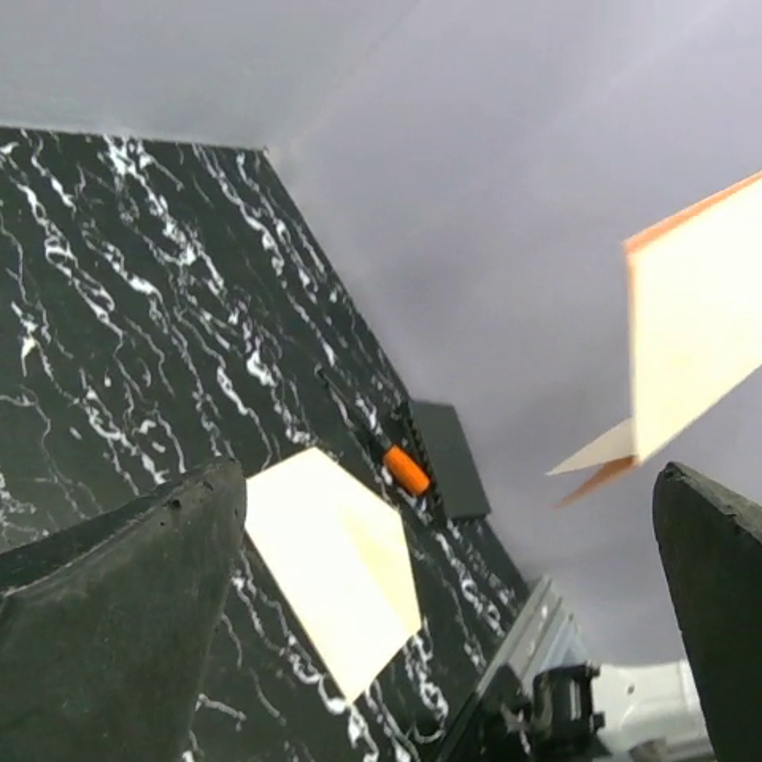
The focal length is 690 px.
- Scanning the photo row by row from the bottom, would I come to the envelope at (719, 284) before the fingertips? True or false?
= false
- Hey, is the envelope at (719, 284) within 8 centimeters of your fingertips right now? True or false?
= false
